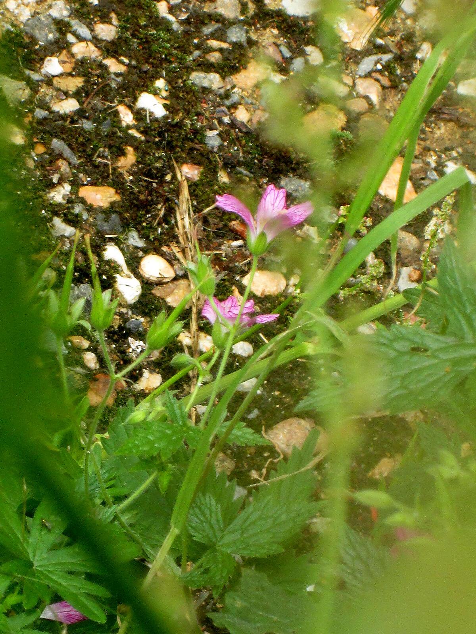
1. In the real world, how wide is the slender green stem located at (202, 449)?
It measures about 0.2 cm.
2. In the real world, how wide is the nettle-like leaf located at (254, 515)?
It measures about 2.9 cm.
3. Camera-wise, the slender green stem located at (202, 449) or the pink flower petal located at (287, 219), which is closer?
The closer one is the slender green stem.
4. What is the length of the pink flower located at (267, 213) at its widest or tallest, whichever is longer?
I'd guess 3.0 cm.
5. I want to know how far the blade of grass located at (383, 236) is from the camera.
It's 24.7 cm away.
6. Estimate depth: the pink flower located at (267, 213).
Roughly 29.8 cm.
